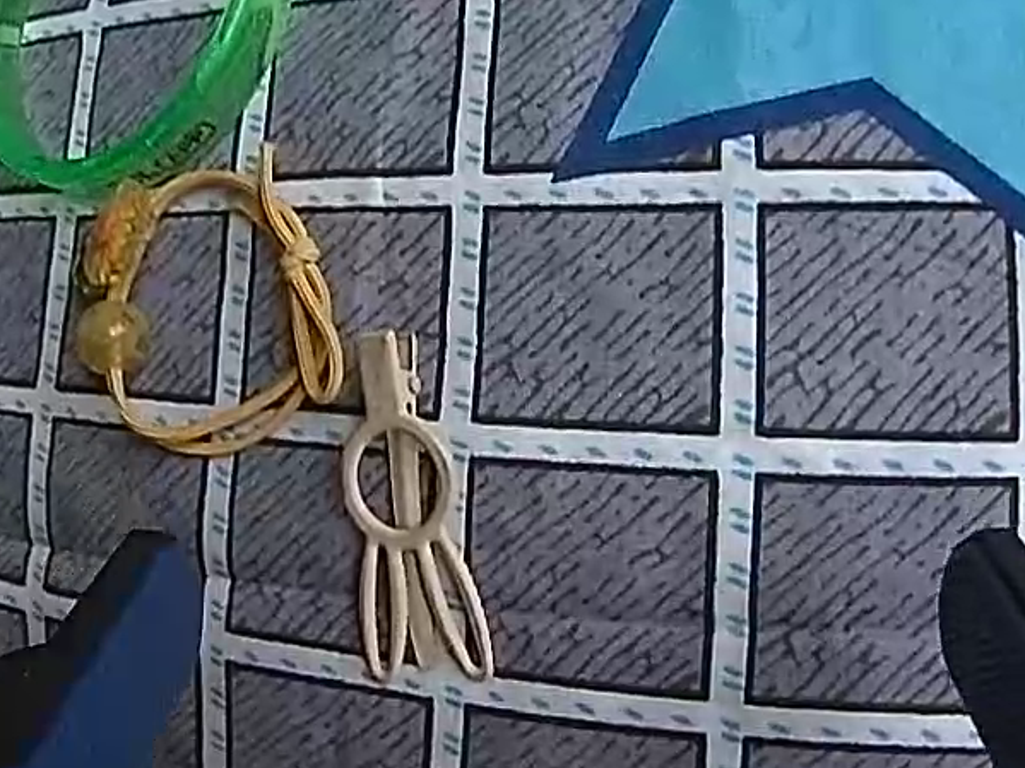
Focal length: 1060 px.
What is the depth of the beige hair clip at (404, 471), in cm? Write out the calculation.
Physical span ~ 5.2 cm
Endpoints: (385, 332), (430, 661)
Apparent span = sqrt((430 - 385)**2 + (661 - 332)**2) = 332 px
Depth = focal length * physical span / apparent span = 1060 * 5.2 / 332 = 16.6 cm
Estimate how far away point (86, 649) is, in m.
0.085
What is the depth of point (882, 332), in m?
0.147
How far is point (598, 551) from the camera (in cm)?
15.1
